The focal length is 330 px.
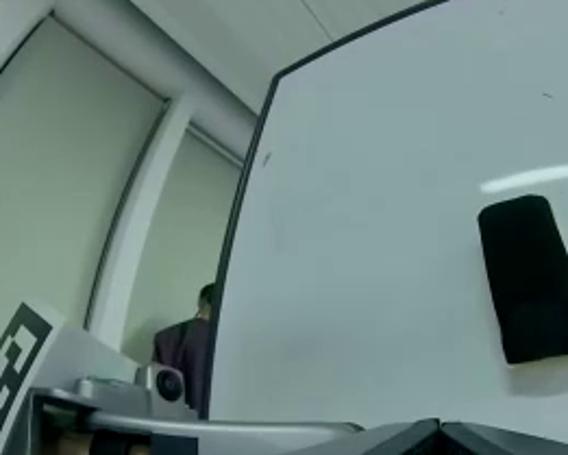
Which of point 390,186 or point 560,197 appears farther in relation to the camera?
point 390,186

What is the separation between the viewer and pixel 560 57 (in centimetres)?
22.7

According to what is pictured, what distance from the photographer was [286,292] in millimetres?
356

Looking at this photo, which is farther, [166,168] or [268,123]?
[166,168]

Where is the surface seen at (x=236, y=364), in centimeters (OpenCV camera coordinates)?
(-5.9, 14.8, 37.0)

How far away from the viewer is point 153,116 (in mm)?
1844

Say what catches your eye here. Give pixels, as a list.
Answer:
- eraser [527,277]

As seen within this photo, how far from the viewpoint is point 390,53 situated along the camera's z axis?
41.7 centimetres

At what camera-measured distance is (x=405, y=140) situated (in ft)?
1.063

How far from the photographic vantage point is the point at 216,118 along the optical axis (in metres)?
1.943

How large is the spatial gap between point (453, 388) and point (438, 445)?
13.3 cm

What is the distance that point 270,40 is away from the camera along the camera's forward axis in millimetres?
1649

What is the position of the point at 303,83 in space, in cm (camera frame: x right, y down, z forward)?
(2.0, -23.3, 53.9)

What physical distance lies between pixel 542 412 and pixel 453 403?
0.063m

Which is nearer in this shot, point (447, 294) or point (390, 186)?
point (447, 294)

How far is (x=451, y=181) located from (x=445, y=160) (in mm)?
27

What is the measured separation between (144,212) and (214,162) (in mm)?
549

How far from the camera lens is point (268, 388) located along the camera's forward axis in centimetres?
32.2
